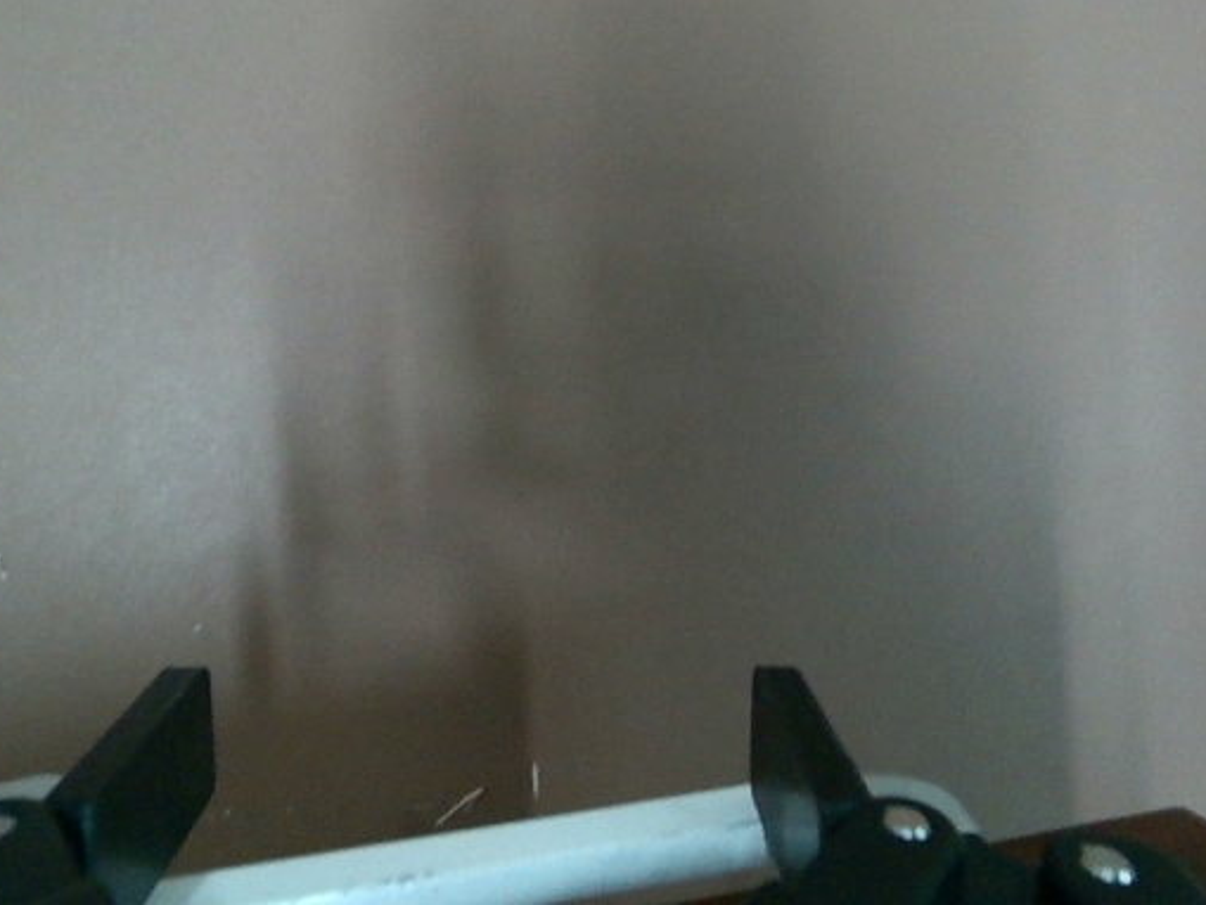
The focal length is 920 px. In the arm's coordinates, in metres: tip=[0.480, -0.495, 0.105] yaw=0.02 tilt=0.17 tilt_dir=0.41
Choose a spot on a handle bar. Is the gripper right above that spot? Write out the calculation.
Handle bar: at (484, 858)
Spot straight below the gripper: (446, 546)
Offset right in the picture ≈ -0.002 m
Offset up in the picture ≈ -0.015 m
Picture right, in the arm's axes = (cos(yaw), sin(yaw)) = (cos(0.02), sin(0.02)) = (1.000, 0.020)
Picture up, in the arm's axes = (-sin(yaw), cos(yaw)) = (-0.020, 1.000)
Move = offset right * picture right + offset up * picture up = -0.002 * (1.000, 0.020) + (-0.015) * (-0.020, 1.000) = (-0.002, -0.015) m
Target = tip + move = (0.480, -0.495) + (-0.002, -0.015) = (0.478, -0.510) m
Distance to move = sqrt((-0.002)^2 + (-0.015)^2) = 0.015 m
Lined up (within 0.02 m)? 0.015 < 0.02, so yes
